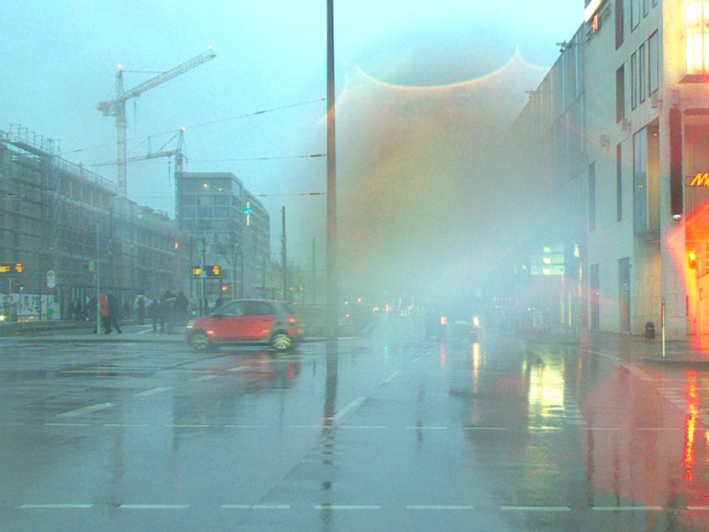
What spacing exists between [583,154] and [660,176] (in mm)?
16794

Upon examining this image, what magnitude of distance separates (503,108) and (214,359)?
27556 millimetres

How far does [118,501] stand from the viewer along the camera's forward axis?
8346 millimetres

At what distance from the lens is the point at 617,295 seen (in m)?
53.6

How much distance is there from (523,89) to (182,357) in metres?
25.0

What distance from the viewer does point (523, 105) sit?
55.9 m

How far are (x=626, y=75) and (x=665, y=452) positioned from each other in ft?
59.2

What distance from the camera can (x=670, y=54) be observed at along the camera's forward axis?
1085 centimetres

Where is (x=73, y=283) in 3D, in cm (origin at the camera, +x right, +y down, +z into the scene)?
(-1949, 122, 7786)

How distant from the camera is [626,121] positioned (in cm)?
5042

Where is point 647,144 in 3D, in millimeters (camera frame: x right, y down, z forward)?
(13184, -5229, 47698)

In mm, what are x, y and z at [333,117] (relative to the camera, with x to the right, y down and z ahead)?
(-841, -5991, 46284)

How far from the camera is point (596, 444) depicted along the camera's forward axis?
55.2 meters

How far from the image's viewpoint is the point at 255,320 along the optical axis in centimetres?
3342

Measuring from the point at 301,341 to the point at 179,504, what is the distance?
2512 centimetres

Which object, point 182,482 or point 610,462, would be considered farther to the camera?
point 610,462

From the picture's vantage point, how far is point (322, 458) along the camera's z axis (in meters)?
10.4

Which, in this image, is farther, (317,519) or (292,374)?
(292,374)

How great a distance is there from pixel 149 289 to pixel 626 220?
24504 millimetres

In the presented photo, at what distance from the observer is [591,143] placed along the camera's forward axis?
60.3 metres

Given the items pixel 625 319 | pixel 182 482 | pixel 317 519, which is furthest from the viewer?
pixel 625 319

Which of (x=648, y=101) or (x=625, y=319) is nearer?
(x=648, y=101)

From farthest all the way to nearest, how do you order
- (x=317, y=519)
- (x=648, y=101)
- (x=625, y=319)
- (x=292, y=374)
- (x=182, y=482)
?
(x=625, y=319) → (x=648, y=101) → (x=292, y=374) → (x=182, y=482) → (x=317, y=519)
